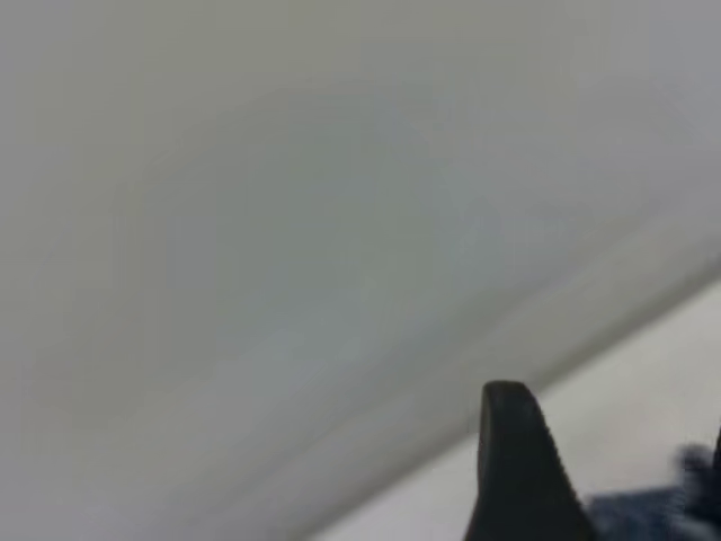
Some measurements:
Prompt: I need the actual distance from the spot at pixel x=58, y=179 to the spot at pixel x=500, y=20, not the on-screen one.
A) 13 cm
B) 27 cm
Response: B

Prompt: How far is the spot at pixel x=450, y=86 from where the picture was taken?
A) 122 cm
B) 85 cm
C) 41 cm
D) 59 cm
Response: C

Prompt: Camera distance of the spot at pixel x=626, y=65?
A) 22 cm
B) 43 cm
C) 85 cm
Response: B

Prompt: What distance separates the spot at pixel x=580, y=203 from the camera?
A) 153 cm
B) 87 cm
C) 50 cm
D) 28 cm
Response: C

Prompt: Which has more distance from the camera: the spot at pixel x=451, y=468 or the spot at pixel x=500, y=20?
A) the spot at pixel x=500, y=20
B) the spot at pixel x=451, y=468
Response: B

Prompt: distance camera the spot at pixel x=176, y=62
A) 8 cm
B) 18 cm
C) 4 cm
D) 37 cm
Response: D

